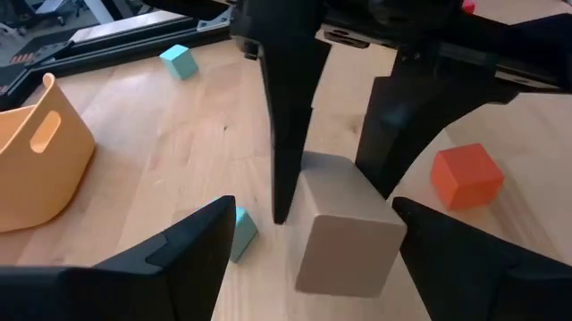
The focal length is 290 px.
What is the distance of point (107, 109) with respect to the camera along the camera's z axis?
1.218 ft

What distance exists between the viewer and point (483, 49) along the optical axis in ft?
0.329

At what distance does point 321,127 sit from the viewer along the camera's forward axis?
27.4cm

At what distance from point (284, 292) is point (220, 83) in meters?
0.261

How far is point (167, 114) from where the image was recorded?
0.337m

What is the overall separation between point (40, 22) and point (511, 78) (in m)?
4.980

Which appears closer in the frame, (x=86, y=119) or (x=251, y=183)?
(x=251, y=183)

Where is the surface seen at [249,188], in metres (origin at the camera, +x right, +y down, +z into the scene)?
(-0.033, 0.021, 0.244)

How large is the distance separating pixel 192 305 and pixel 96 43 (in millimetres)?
551

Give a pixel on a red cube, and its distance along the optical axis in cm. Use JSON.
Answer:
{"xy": [465, 176], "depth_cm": 17.9}

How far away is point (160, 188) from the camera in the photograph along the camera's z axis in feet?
0.870

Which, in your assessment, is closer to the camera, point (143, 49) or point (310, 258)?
point (310, 258)

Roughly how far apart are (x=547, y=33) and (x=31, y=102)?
0.573 meters

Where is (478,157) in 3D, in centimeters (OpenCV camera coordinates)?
(12.3, -0.4, 18.5)

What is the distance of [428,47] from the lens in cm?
10.6

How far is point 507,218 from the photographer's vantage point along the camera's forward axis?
0.611 feet

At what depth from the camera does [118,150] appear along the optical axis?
31.3cm

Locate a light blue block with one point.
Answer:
(239, 234)

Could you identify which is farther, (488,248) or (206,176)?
(206,176)
